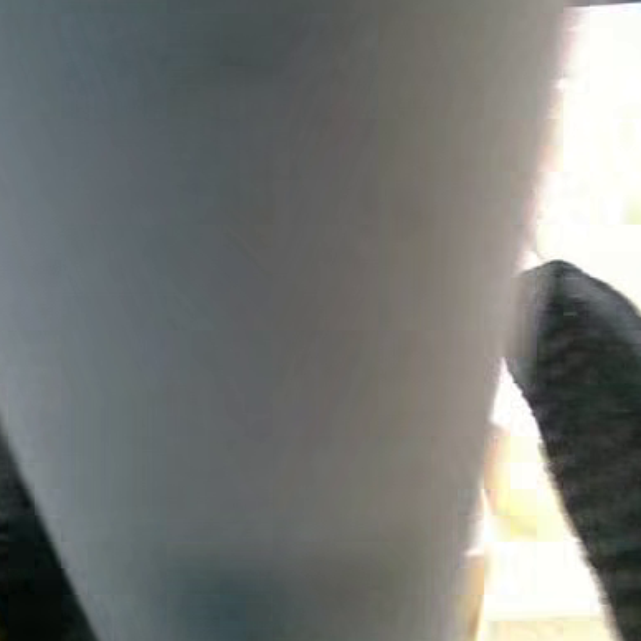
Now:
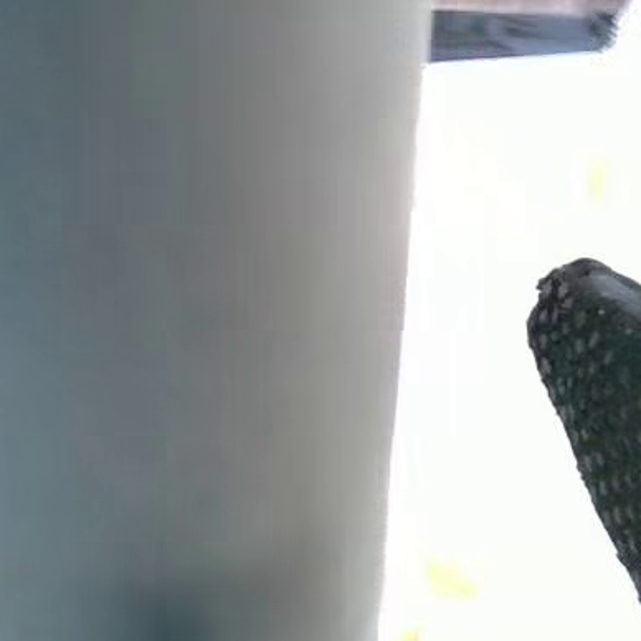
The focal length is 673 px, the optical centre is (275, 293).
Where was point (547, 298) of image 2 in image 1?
on the gripper
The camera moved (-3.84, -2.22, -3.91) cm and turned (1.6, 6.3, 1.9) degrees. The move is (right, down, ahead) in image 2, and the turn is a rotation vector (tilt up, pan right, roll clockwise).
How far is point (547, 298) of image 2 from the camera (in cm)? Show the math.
Match in image 1: it moves with the camera, so can't triangulate
Depth ≈ 9.3 cm
